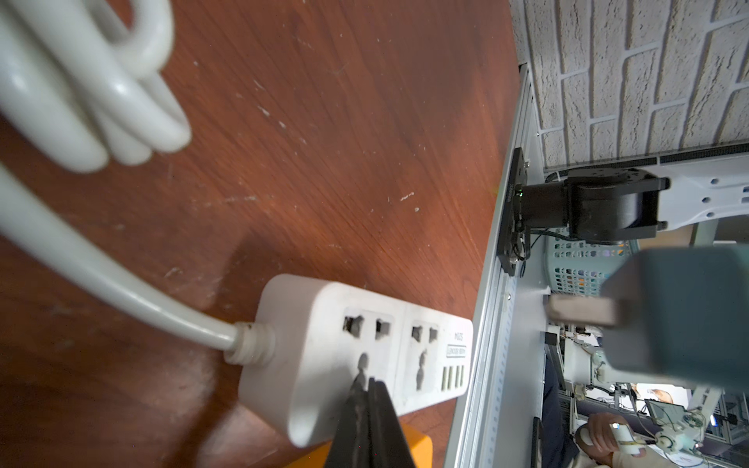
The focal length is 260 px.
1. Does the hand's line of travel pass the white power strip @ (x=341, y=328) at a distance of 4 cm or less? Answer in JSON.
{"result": true}
